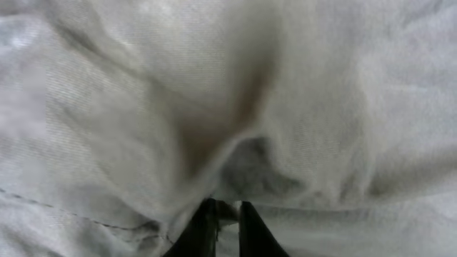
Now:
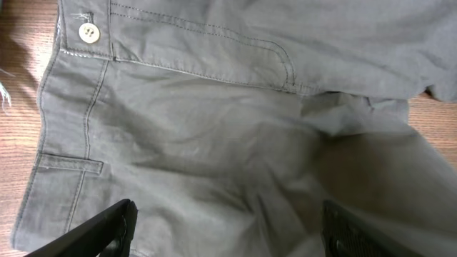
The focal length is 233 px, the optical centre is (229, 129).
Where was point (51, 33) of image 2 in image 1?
out of view
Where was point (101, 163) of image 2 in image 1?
out of view
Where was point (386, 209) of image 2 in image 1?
out of view
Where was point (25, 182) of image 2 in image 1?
out of view
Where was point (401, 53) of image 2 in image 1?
out of view
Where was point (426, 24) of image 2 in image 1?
out of view
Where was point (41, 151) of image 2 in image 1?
out of view
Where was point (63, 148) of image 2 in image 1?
out of view
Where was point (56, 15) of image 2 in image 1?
out of view
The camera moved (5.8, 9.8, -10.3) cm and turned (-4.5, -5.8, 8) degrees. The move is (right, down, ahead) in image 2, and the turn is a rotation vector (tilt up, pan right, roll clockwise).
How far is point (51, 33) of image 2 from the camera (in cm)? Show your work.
Same point in image 1: out of view, so can't triangulate
Depth ~ 18.3 cm
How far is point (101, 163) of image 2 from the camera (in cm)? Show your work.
Same point in image 1: out of view, so can't triangulate
Depth ~ 21.3 cm
